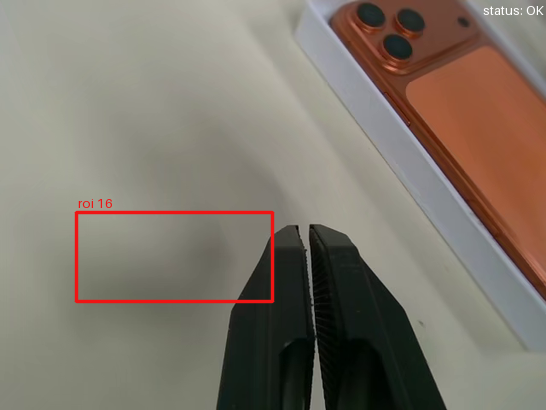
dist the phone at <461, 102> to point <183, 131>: 4.6 inches
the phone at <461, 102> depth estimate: 5.6 inches
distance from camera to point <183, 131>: 5.2 inches
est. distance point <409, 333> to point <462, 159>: 3.7 inches
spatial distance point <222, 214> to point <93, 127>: 2.3 inches
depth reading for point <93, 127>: 4.9 inches
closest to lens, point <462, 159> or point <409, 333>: Point <409, 333>
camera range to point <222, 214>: 4.9 inches
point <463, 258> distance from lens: 5.5 inches
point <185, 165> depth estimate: 5.0 inches
